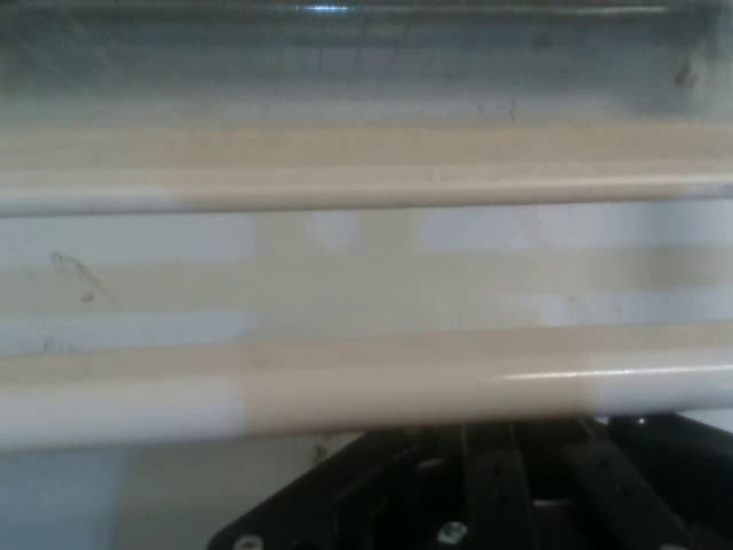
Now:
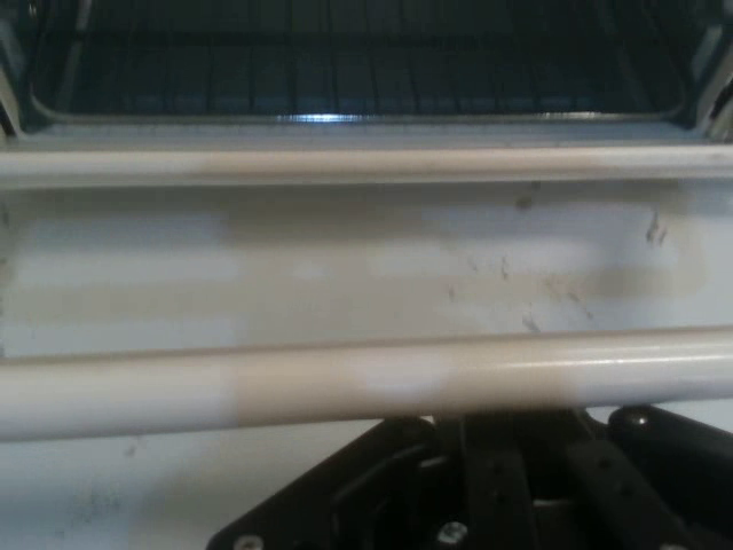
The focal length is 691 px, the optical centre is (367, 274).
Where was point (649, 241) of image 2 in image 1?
[676, 86]
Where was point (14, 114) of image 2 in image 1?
out of view
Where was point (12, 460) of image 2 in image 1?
out of view
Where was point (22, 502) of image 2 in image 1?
out of view
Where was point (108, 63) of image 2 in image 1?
out of view
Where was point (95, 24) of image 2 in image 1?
out of view
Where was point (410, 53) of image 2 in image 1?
out of view
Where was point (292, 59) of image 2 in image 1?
out of view
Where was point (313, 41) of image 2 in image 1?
out of view
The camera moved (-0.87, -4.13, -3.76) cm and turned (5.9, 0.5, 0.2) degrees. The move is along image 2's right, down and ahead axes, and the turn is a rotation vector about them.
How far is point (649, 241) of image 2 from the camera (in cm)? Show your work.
Same point in image 1: (676, 86)
Lens distortion: small
With the camera's turn undone = (676, 86) rotated by (-5.9, -0.5, -0.2) degrees = (662, 160)
Parallax in y = 160 − 241 = -81 px
Pixels from centre = 160 − 274 = -114 px
Depth = (focal length × move down − pixels from centre × move ahead) ÷ parallax = (691 × (-4.13) − (-114) × (-3.76)) ÷ (-81) = (-2853.83 − 428.64) ÷ (-81) = -3282.47 ÷ (-81) = 40.5 cm
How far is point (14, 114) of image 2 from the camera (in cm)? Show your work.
Same point in image 1: out of view, so can't triangulate
Estimated depth ≈ 35.7 cm
